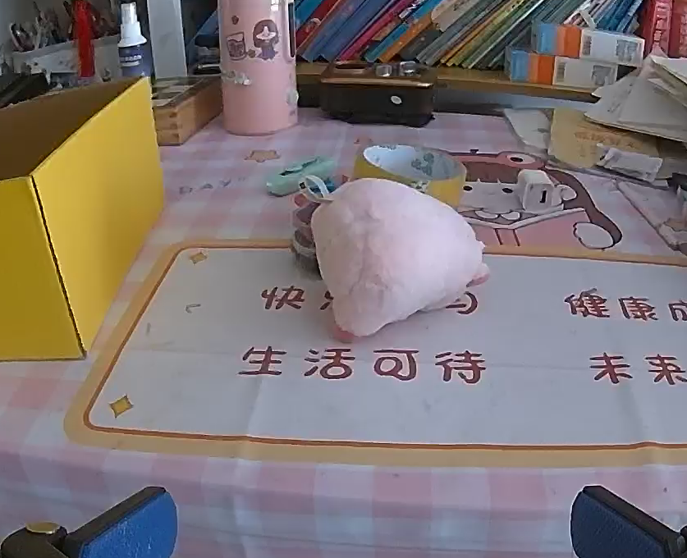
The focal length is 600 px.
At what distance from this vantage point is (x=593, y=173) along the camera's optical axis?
57.0 centimetres

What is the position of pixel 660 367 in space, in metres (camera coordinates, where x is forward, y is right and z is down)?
(0.322, 0.185, 0.048)

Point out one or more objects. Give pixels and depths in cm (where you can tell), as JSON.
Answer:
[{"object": "mint correction tape", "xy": [299, 174], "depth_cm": 52.8}, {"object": "yellow tape roll", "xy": [409, 169]}, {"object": "white charger", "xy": [537, 189], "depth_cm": 48.6}, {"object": "pink plush toy", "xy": [386, 267], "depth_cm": 30.6}]

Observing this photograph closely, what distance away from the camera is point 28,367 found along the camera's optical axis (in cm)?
33.2

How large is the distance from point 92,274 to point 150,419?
0.357ft

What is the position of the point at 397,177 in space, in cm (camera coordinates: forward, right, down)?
(42.3, 3.7, -7.1)

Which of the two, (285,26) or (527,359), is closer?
(527,359)

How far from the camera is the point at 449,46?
0.778 m

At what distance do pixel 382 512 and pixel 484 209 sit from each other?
0.997 feet

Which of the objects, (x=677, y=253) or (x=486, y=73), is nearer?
(x=677, y=253)

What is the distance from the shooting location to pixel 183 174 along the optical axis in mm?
574

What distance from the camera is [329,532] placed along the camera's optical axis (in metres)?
0.263

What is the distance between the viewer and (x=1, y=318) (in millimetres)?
320

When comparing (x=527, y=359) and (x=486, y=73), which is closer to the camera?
(x=527, y=359)

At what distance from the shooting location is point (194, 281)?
0.407m

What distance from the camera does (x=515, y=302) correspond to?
378 mm

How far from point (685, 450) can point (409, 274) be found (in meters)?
0.170

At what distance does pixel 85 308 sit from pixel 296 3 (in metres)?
0.586
